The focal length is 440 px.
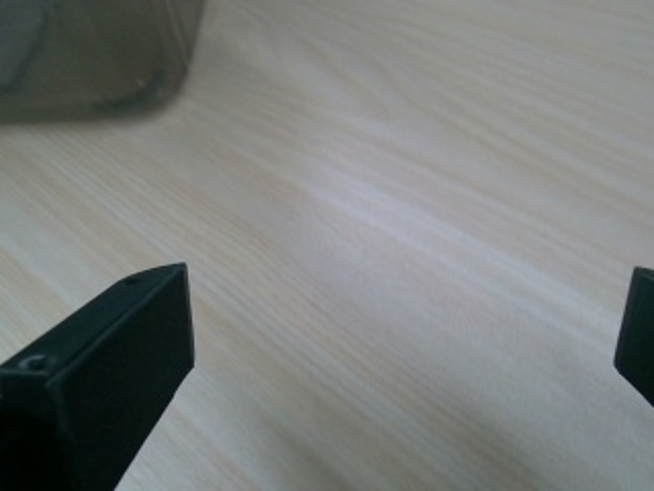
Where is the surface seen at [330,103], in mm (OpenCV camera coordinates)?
(2, -60, 188)

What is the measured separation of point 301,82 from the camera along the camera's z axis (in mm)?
195

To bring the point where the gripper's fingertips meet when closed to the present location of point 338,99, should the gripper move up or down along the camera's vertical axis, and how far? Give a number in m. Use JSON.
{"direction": "up", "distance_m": 0.071}

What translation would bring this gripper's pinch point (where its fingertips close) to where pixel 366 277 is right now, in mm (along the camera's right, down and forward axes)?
(-4, 2, 33)

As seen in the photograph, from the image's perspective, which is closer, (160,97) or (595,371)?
(595,371)

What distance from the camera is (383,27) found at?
0.21 m

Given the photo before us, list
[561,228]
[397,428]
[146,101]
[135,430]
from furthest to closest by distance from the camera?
[146,101], [561,228], [397,428], [135,430]

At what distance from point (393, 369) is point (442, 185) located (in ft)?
0.23

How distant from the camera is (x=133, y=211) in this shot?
0.536 feet

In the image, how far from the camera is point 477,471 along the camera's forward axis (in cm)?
11.3

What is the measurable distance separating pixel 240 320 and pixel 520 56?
170mm

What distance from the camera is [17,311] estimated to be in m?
0.14

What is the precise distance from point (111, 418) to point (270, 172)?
118mm

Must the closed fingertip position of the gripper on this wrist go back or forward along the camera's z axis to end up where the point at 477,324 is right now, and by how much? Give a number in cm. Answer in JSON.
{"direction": "forward", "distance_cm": 2.2}

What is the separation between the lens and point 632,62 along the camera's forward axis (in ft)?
0.63

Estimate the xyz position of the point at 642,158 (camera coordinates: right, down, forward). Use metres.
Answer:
(0.123, -0.034, 0.163)

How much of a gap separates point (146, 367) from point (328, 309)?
74 millimetres

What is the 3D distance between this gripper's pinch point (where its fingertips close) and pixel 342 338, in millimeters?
32

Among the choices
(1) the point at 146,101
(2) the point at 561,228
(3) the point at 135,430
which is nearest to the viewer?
(3) the point at 135,430

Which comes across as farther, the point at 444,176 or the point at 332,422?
the point at 444,176

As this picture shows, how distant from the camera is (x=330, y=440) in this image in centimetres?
11.9

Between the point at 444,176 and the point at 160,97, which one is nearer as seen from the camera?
the point at 444,176

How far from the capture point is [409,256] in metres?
0.15

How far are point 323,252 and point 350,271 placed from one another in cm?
1.1

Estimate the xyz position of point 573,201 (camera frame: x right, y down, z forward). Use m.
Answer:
(0.089, -0.016, 0.155)

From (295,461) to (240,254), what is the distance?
0.219ft

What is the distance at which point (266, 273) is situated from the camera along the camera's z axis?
0.15 meters
